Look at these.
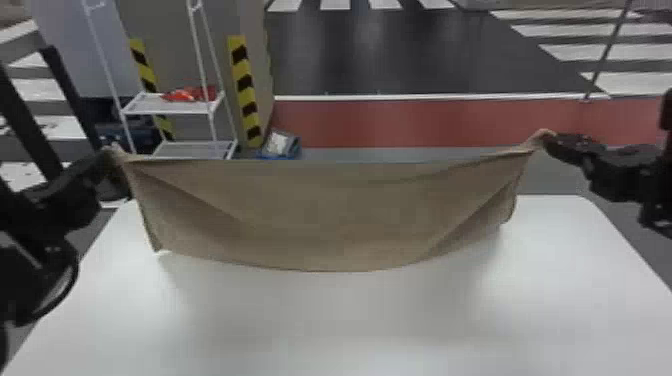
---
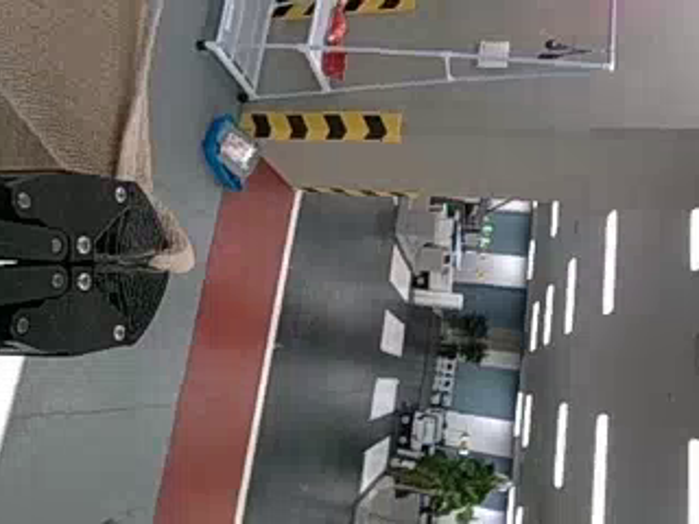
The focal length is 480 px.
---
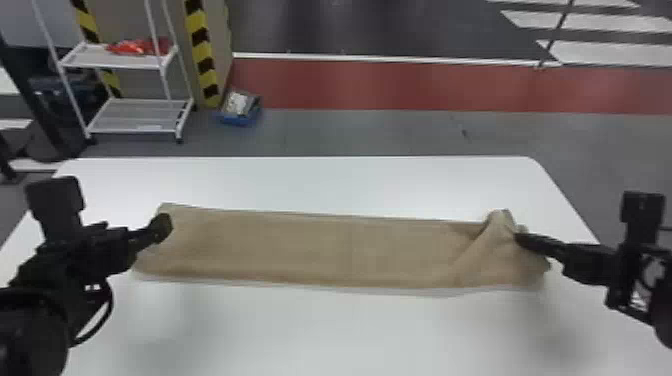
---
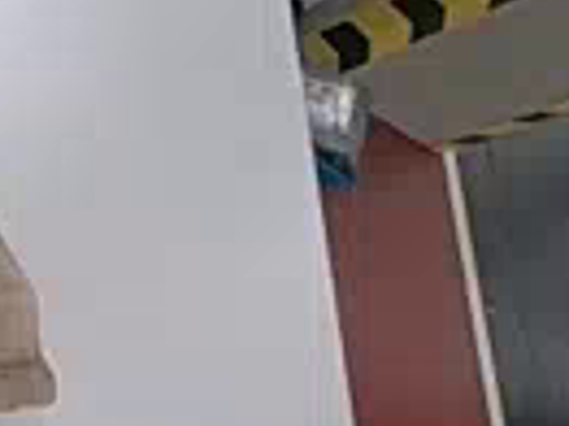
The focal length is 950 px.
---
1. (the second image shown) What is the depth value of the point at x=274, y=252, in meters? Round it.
Roughly 2.9m from the viewpoint.
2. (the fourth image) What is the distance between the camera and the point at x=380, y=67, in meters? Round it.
Somewhere near 2.4m.
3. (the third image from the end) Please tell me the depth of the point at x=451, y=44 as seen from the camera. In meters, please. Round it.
Estimated at 2.1m.
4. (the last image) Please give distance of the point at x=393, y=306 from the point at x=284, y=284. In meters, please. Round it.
That's roughly 2.2m.
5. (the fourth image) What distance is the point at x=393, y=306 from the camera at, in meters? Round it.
Looks like 2.5m.
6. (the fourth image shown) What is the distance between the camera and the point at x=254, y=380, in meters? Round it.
Its depth is about 0.4m.
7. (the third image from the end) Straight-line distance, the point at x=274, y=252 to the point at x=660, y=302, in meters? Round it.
It's about 3.4m.
